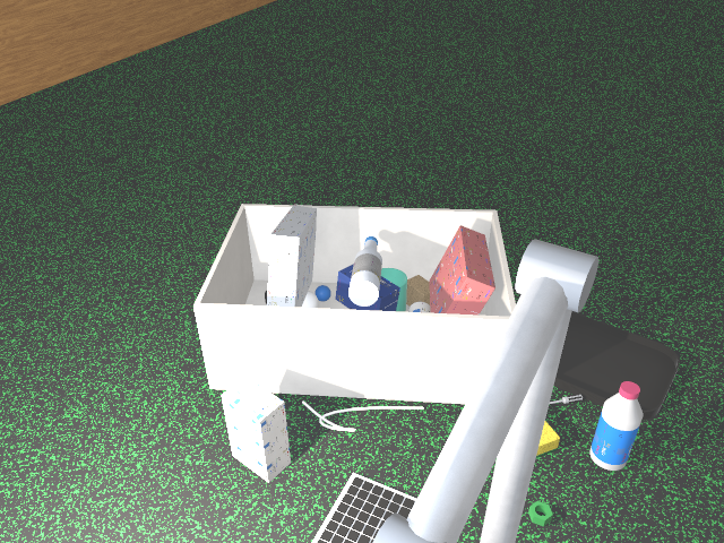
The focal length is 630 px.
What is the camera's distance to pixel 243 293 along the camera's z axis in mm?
1524

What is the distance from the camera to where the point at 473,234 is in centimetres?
140.2

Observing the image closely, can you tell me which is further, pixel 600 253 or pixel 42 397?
pixel 600 253

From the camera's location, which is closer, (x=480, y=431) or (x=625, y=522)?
(x=480, y=431)

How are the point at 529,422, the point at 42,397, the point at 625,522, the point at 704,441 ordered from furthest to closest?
the point at 42,397
the point at 704,441
the point at 625,522
the point at 529,422

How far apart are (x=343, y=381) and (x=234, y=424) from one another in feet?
0.837

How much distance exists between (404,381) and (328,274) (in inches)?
17.23

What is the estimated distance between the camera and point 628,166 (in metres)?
2.147

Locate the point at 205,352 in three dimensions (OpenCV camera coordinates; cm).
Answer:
(-31.3, 16.2, 125.1)

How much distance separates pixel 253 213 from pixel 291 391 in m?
0.459

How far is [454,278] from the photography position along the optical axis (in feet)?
4.296

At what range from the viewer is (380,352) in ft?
3.984

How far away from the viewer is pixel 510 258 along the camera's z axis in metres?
1.704

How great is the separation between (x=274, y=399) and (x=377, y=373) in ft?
0.834

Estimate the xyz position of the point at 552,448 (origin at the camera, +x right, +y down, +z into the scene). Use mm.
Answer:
(346, 322, 1172)

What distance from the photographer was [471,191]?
2.017 m

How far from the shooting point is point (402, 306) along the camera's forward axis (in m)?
1.486
